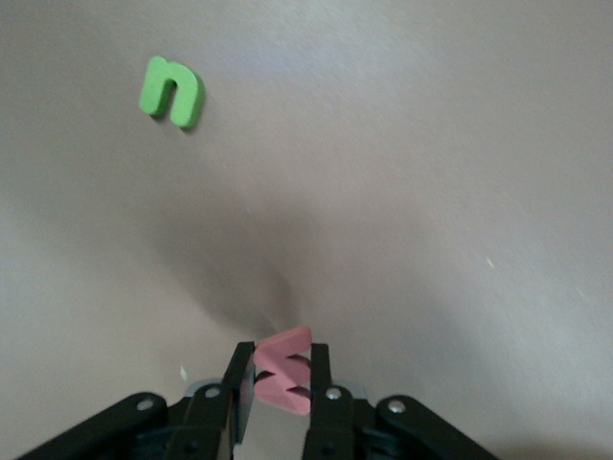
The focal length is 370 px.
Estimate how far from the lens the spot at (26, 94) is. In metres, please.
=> Around 0.168 metres.
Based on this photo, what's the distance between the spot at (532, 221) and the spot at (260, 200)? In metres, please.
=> 0.123 metres or so.
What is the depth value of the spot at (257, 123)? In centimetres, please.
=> Roughly 16.3 centimetres.
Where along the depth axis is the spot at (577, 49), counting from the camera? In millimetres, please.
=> It's roughly 148 millimetres from the lens.
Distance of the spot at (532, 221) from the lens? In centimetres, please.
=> That's 16.4 centimetres.
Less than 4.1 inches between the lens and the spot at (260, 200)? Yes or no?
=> no
